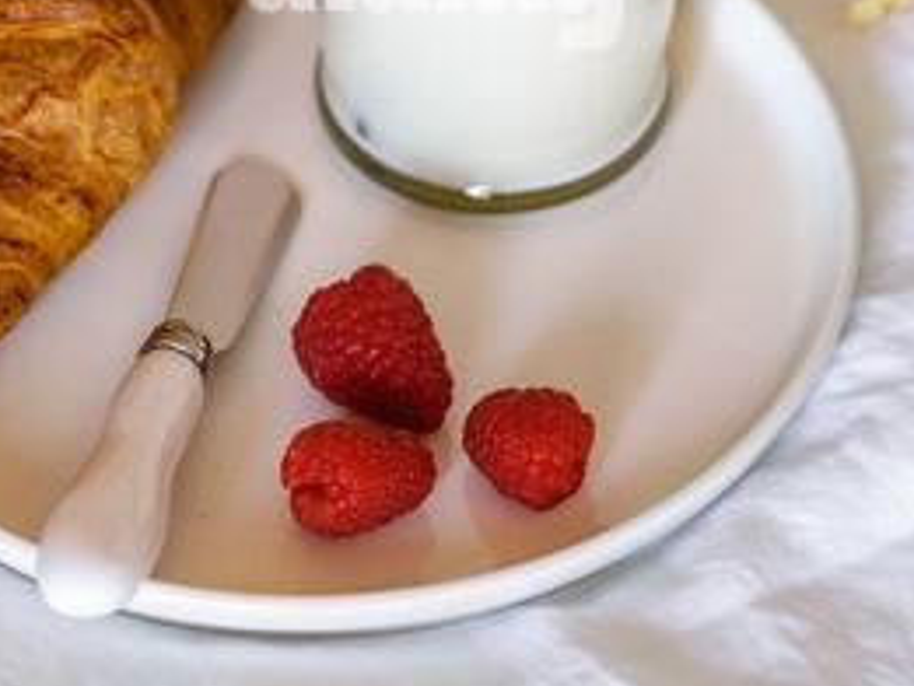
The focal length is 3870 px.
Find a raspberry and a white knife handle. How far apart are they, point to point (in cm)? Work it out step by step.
Raspberry: pixel (376, 351), depth ≈ 74.7 cm
White knife handle: pixel (120, 491), depth ≈ 71.4 cm
Difference across the image ≈ 5.2 cm
Depth difference = 74.7 − 71.4 = 3.3 cm
Total distance = √(difference across the image² + depth difference²) = √(5.2² + 3.3²) = 6.2 cm
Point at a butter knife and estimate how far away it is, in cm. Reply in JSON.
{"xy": [166, 400], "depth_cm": 73.9}
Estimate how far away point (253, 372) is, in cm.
76.7
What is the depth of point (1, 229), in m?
0.77
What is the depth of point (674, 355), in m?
0.78
